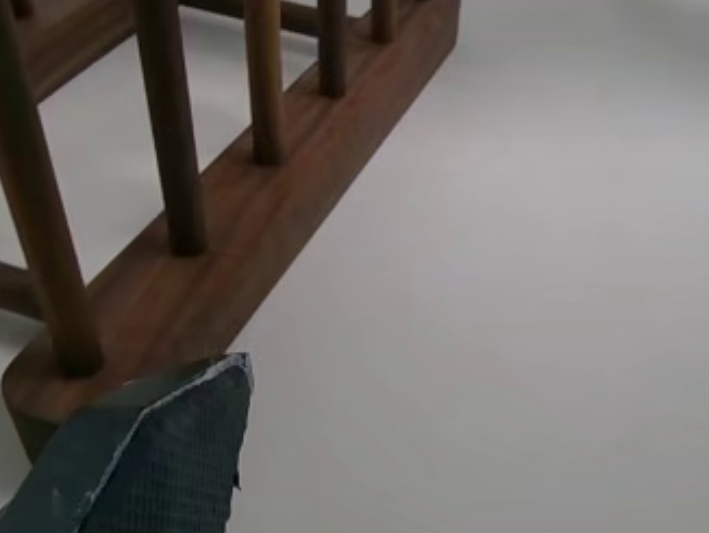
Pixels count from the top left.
<question>What is the distance between the camera and the spot at <246, 142>, in centimeters?</question>
<answer>22.4 cm</answer>
<question>does the spot at <20, 397> exceed 30 cm in distance from the camera</question>
<answer>no</answer>
<question>The spot at <379, 146> is how far from the camera, in centimeters?</question>
<answer>25.5 cm</answer>
<question>Could you tell me how far apart the spot at <246, 142> and the spot at <596, 386> really are, in centimeters?</question>
<answer>10.7 cm</answer>
<question>Compare the depth of the spot at <596, 386> and the spot at <679, 46>; which is closer to the camera?</question>
<answer>the spot at <596, 386></answer>
